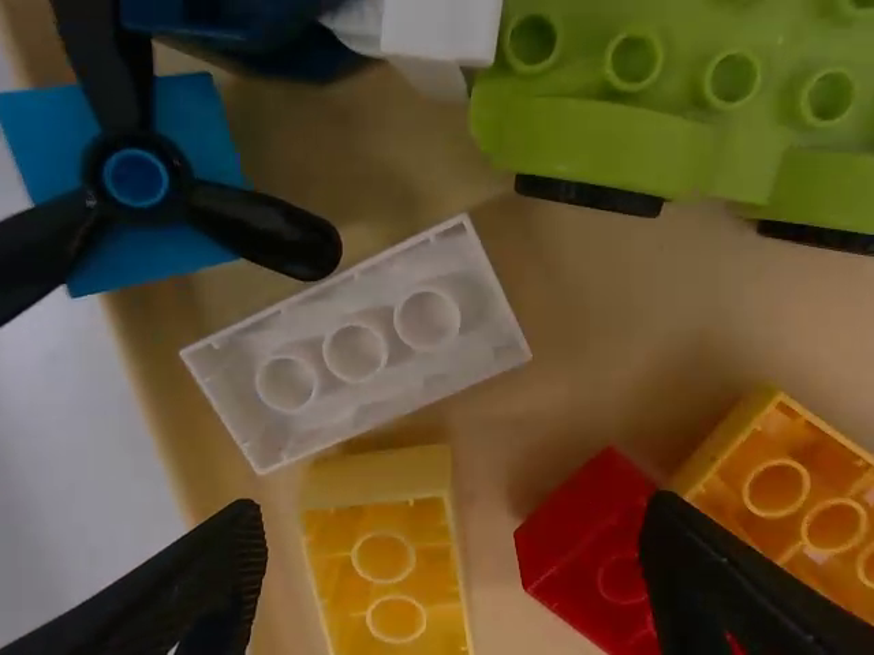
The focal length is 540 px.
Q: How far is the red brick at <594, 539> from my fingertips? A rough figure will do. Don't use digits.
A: four centimetres
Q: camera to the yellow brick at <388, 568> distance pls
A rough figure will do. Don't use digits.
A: twelve centimetres
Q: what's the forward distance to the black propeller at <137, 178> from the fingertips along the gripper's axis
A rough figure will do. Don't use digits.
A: two centimetres
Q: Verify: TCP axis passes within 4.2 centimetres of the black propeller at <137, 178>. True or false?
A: false
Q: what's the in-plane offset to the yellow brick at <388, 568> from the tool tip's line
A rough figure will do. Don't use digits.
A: left by one centimetre, down by three centimetres
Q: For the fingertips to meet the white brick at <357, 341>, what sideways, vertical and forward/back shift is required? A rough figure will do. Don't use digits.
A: left by two centimetres, up by two centimetres, forward by three centimetres
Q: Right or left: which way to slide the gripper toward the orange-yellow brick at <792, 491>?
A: right
